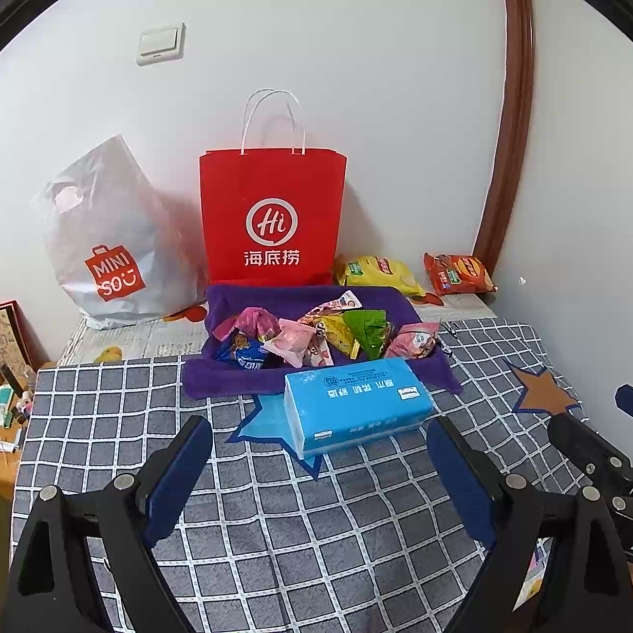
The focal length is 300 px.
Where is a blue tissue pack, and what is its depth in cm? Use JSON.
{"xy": [357, 404], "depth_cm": 31.3}
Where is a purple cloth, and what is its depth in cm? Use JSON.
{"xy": [237, 380], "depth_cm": 36.2}
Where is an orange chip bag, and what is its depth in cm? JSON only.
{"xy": [459, 273], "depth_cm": 65.8}
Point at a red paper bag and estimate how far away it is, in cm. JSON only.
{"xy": [271, 214], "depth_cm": 45.3}
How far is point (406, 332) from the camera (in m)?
0.414
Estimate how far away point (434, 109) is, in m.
0.480
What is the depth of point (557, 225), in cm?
48.9
